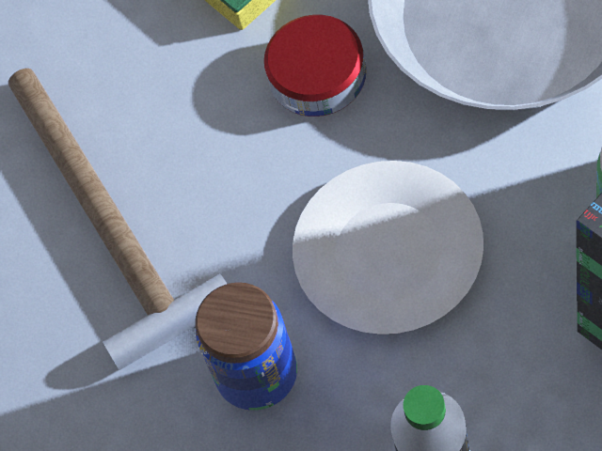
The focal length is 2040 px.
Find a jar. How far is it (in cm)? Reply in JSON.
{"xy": [245, 346], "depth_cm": 153.0}
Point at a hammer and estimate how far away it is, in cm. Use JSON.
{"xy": [112, 233], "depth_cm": 168.4}
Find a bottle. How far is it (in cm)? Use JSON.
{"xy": [429, 422], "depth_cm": 145.8}
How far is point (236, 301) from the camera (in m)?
1.547
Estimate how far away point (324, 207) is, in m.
1.685
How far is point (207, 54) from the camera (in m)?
1.778
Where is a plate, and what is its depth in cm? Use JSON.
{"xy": [388, 247], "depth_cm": 167.0}
